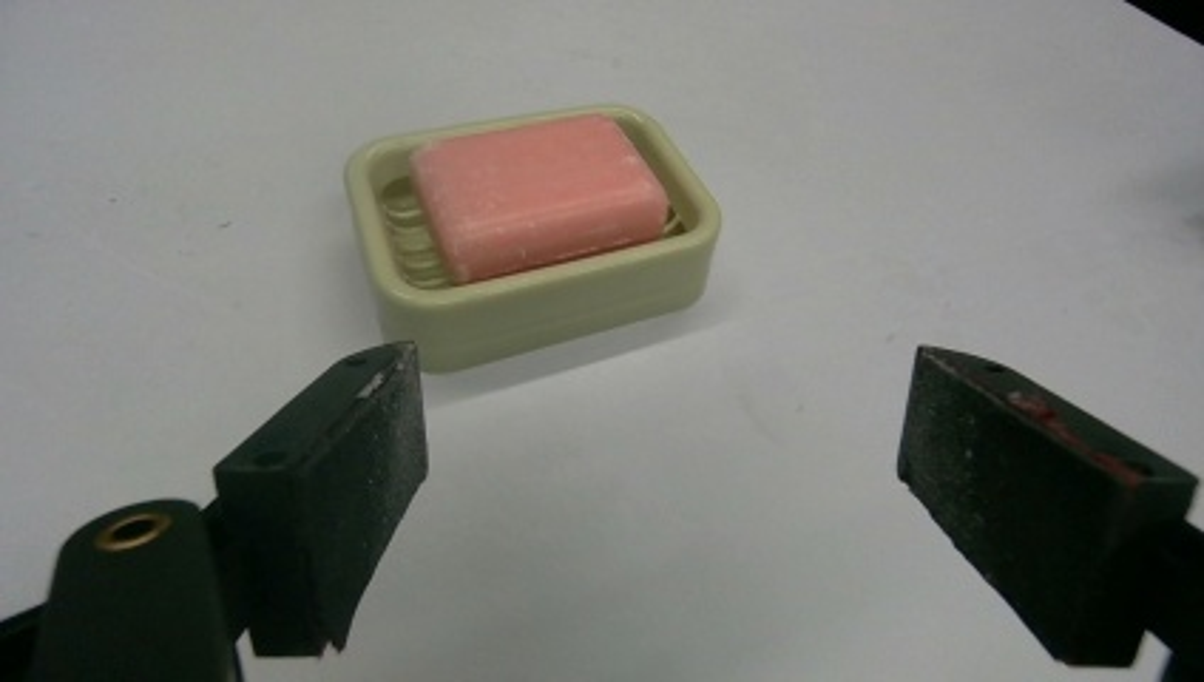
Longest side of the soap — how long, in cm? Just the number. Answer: 7.4
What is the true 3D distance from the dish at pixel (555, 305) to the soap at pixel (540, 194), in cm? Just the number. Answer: 3.6
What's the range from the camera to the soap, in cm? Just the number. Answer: 19.7
